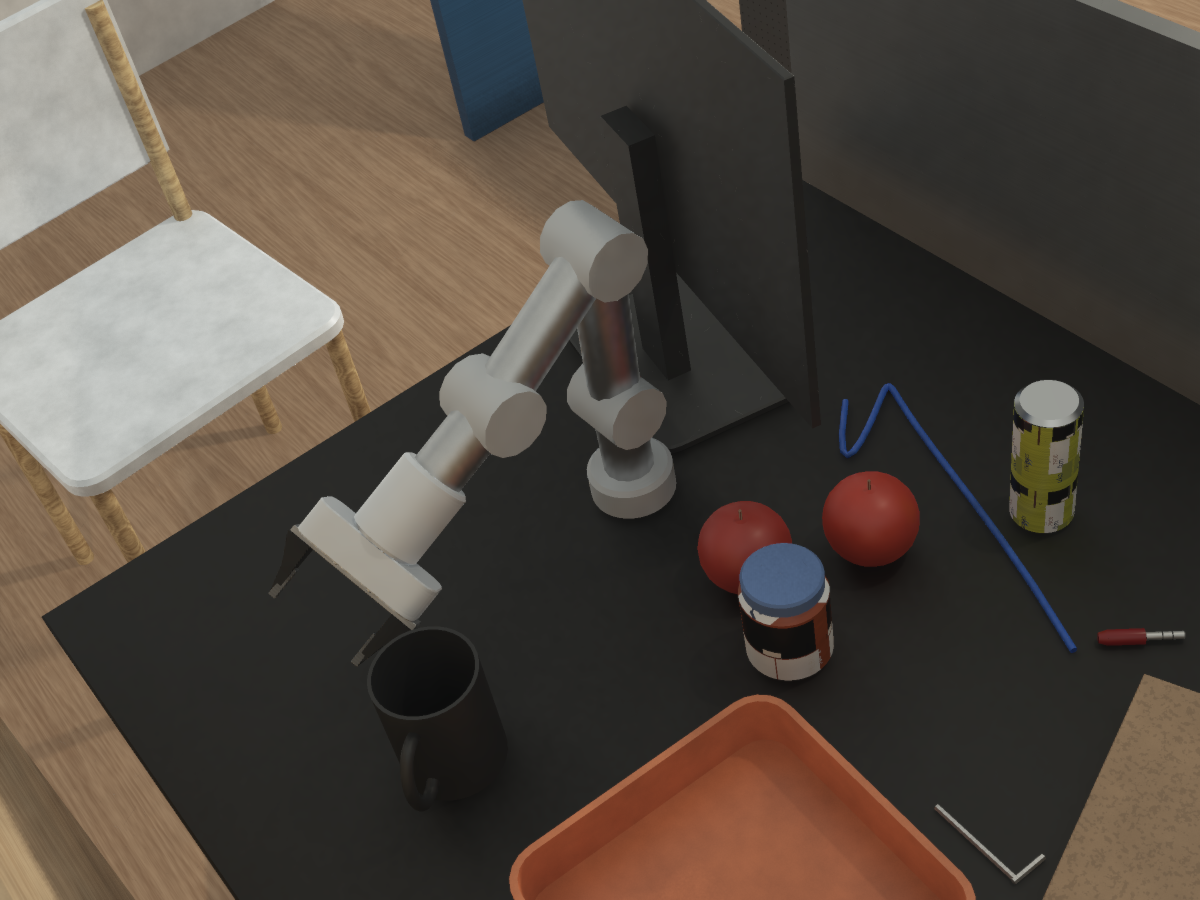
camera-nearest of the spot at pixel (297,448) and the can near (1045,455): can near (1045,455)
the jar near (786,611) depth value (meters): 1.18
the plug near (1135,636) depth (from camera) (meters): 1.21
measured distance the can near (1045,455) to the plug near (1135,636) (meters): 0.16
